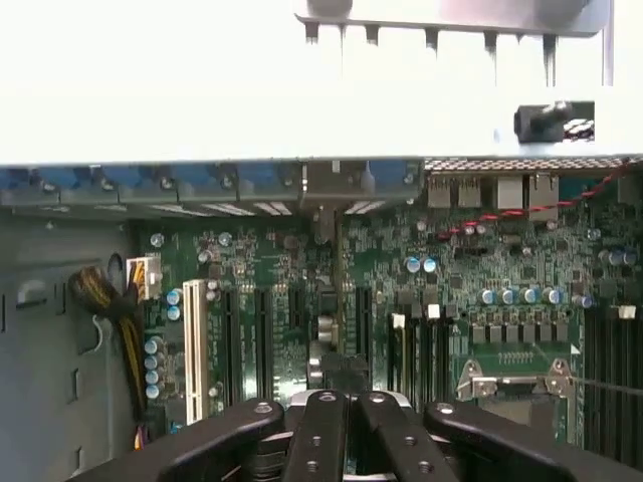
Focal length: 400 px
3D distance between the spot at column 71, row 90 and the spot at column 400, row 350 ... 7.6 in.
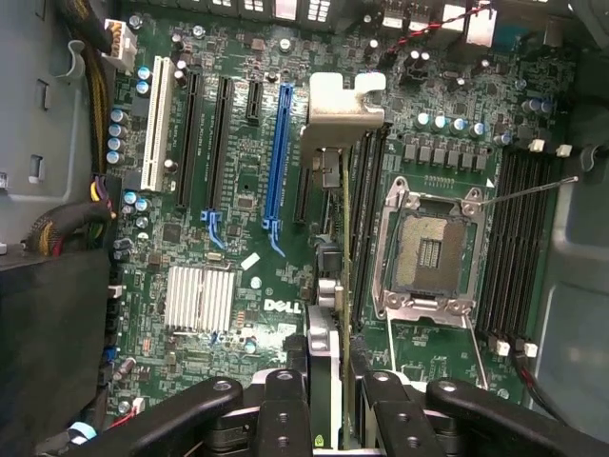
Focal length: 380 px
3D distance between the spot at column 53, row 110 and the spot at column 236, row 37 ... 4.8 in.
